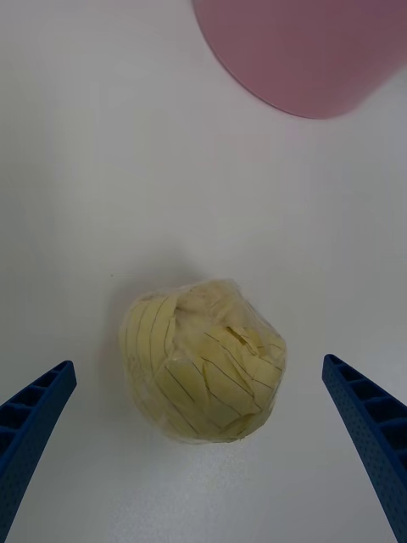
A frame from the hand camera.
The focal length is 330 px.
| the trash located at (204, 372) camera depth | 10.9 centimeters |
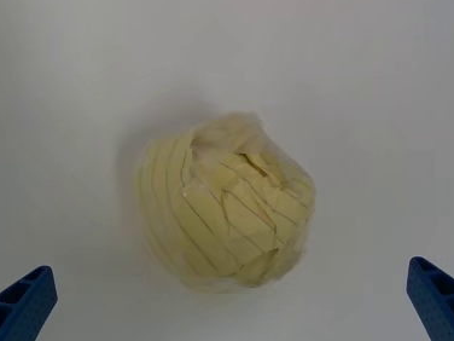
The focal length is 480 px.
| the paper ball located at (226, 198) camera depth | 15.2 centimeters |
